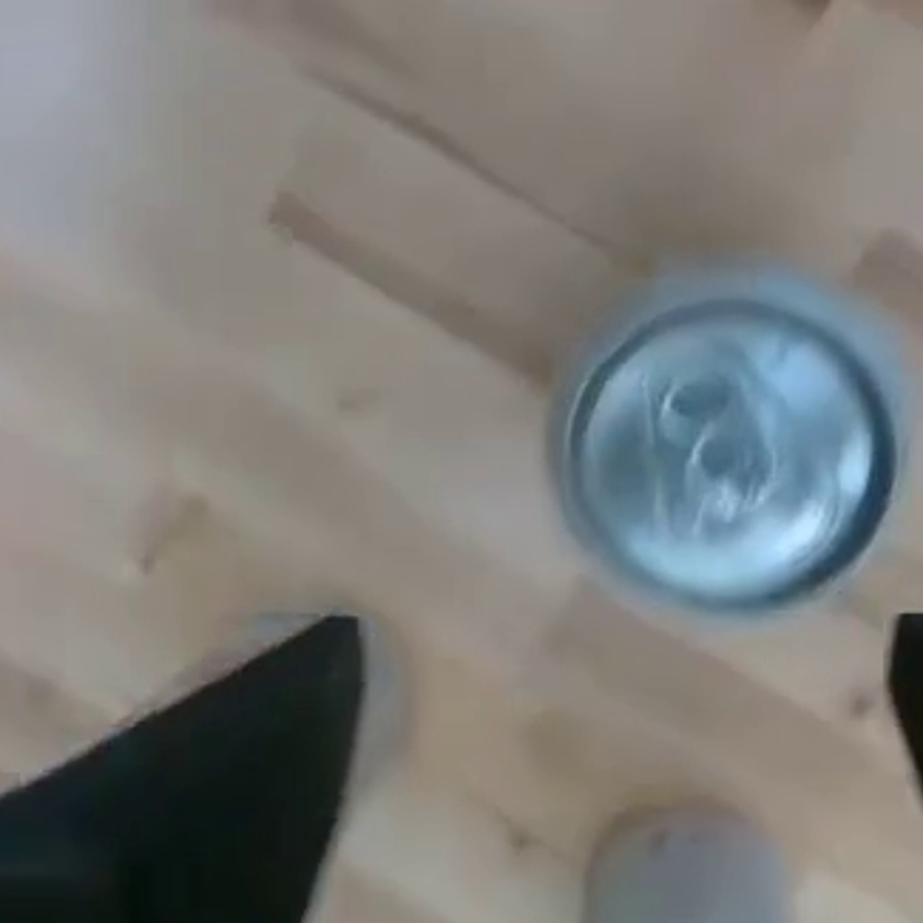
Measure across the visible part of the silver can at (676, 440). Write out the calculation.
Real size ≈ 5.7 cm
Endpoints: (552, 440), (904, 440)
Size in pixels = 904 - 552 = 352 px
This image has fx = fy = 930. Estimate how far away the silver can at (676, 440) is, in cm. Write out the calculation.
Depth = focal length × real size / size in pixels = 930 × 5.7 / 352 = 15.1 cm
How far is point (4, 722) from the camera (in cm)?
32.6
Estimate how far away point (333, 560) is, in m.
0.295
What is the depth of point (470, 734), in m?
0.302
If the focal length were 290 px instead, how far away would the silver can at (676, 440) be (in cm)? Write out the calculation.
Depth = focal length × real size / size in pixels = 290 × 5.7 / 352 = 4.7 cm
